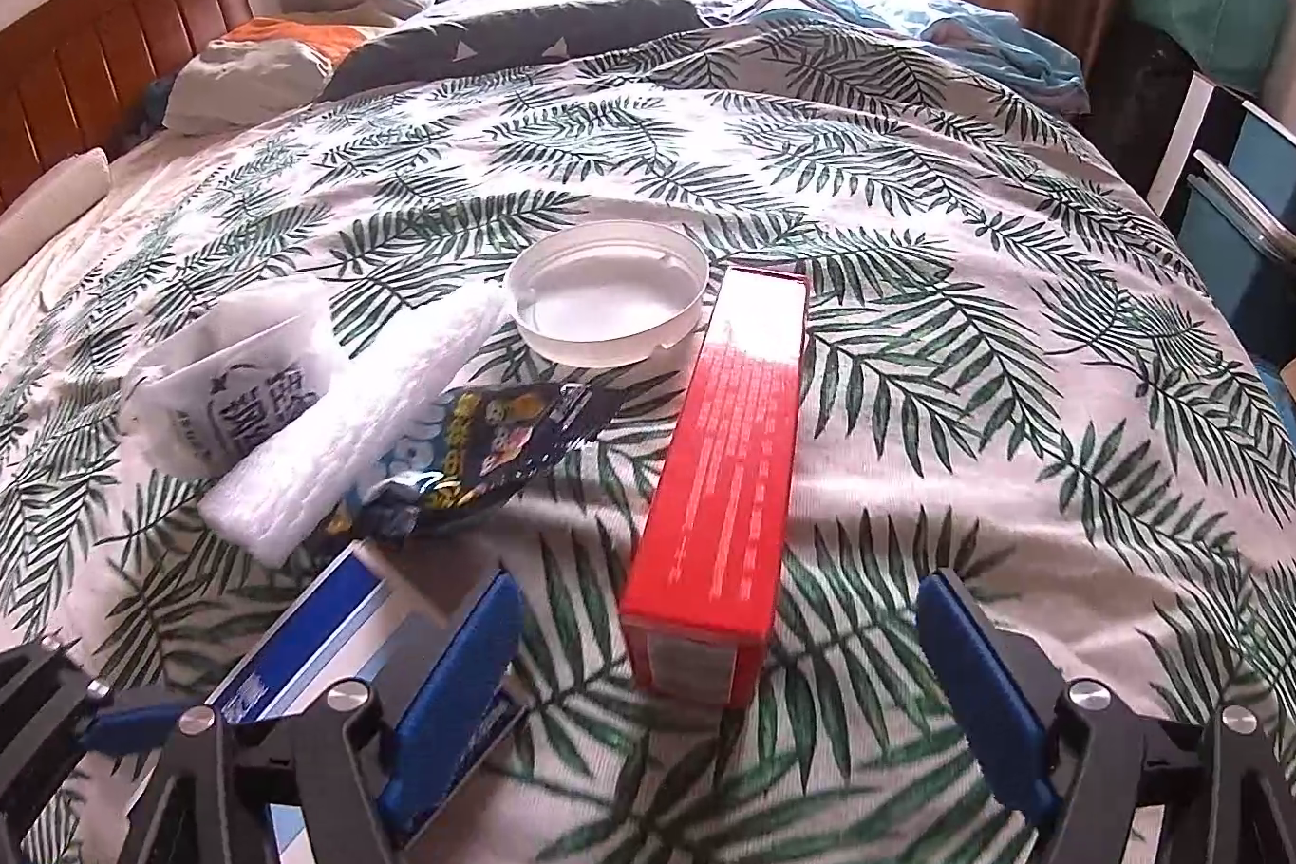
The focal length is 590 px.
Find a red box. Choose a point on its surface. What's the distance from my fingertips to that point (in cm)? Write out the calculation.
Where the fingertips would meet: at (717, 586), depth ≈ 12.9 cm
Red box: at (698, 601), depth ≈ 11.3 cm
Ahead = object depth - fingertip depth = 11.3 - 12.9 = -1.6 cm
Right of the fingertips ≈ -0.4 cm
Down from the fingertips ≈ -0.1 cm
Straight-line distance = √(ahead² + right² + down²) = √((-1.6)² + (-0.4)² + (-0.1)²) = 1.7 cm
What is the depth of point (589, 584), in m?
0.165
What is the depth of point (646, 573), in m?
0.117
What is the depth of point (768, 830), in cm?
11.7
